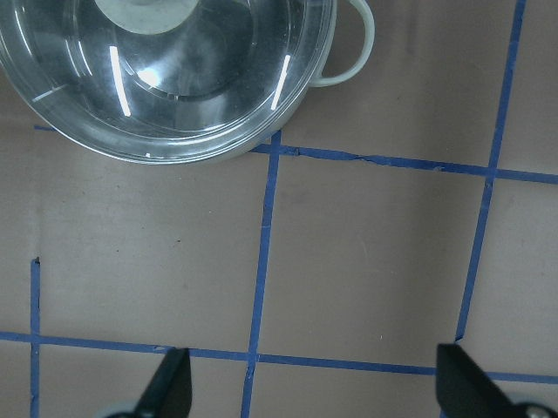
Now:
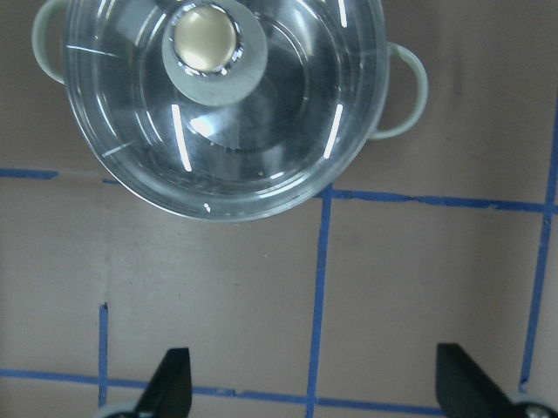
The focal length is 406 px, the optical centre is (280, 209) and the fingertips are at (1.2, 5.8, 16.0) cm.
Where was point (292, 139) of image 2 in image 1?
[238, 88]
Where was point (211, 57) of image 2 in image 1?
out of view
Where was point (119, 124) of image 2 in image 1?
[45, 56]
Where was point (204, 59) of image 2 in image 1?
out of view
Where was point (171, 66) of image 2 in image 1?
out of view
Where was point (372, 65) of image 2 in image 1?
[318, 5]
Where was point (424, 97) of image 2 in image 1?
[370, 43]
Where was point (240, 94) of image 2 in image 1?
[173, 23]
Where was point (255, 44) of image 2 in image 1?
out of view
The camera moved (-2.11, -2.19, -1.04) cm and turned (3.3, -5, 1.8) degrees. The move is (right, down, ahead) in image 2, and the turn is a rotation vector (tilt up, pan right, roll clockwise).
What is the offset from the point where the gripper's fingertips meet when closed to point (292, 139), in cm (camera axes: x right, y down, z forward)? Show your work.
Match in image 1: (238, 88)
Lens distortion: small
With the camera's turn undone = (238, 88) rotated by (-3.3, 5, -1.8) degrees = (271, 114)
Parallax in y = 114 − 139 = -25 px
Pixels from centre = 114 − 209 = -95 px
Depth = (focal length × move down − pixels from centre × move ahead) / parallax = (406 × (-2.19) − (-95) × (-1.04)) / (-25) = (-889.14 − 98.8) / (-25) = -987.94 / (-25) = 39.5 cm
Right of the camera = (x − centre x) × depth / focal length = (292 − 280) × 39.5 / 406 = 1.2 cm
Down from the camera = (y − centre y) × depth / focal length = (139 − 209) × 39.5 / 406 = -6.8 cm
From the fingertips = (right, down, depth) − fingertips = (1.2, -6.8, 39.5) − (1.2, 5.8, 16.0) = (0.0, -12.6, 23.5) cm
Would closing now pinch that exact spot? no
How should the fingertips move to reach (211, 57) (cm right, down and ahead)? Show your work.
Match in image 1: out of view, so can't triangulate
Depth ≈ 24.1 cm
Right of the camera = (x − centre x) × depth / focal length = (211 − 280) × 24.1 / 406 = -4.1 cm
Down from the camera = (y − centre y) × depth / focal length = (57 − 209) × 24.1 / 406 = -9.0 cm
From the fingertips = (right, down, depth) − fingertips = (-4.1, -9.0, 24.1) − (1.2, 5.8, 16.0) = (-5.3, -14.8, 8.1) cm
Would closing now pinch that exact spot? no
